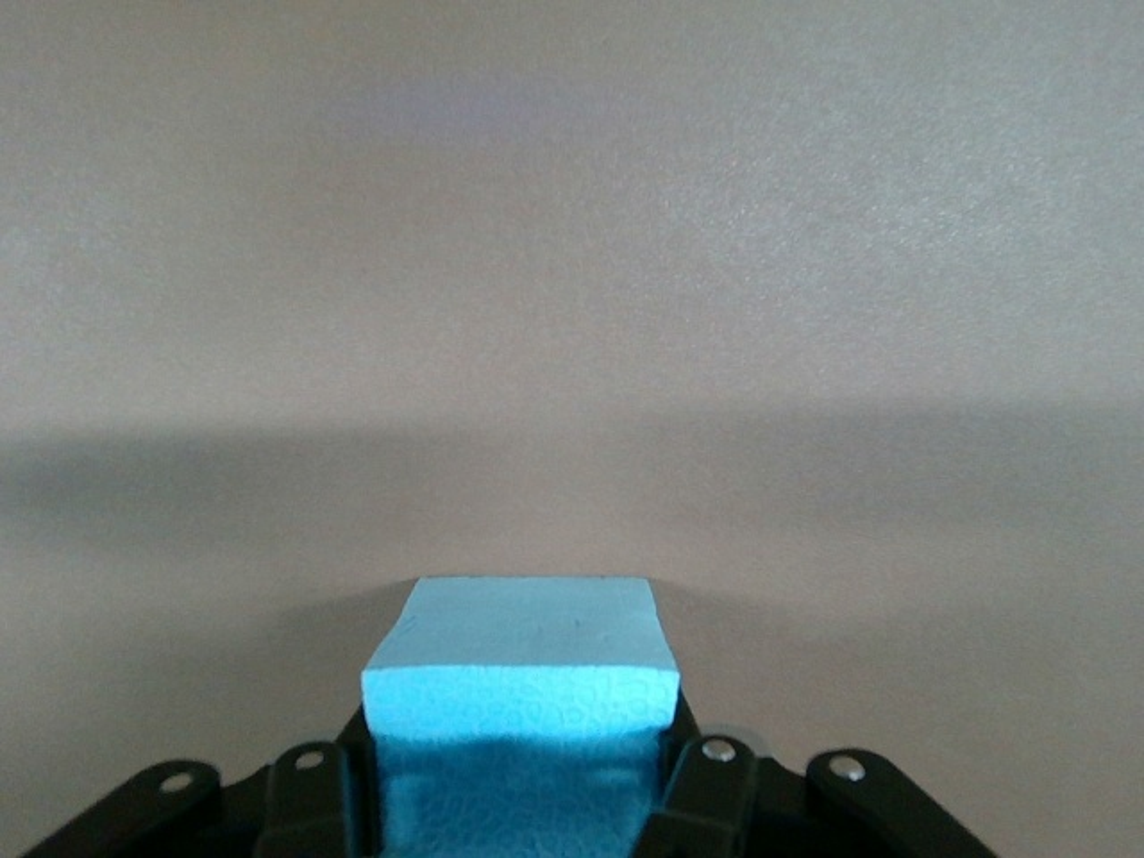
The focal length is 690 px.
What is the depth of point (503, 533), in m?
0.179
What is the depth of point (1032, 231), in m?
0.171
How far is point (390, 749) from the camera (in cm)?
12.4
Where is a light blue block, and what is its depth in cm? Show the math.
Pixel: (519, 696)
Endpoints: (367, 717), (671, 717)
Apparent span = 671 − 367 = 304 px
True span ≈ 5.5 cm
Distance from the camera = focal length × true span / apparent span = 690 × 5.5 / 304 = 12.5 cm
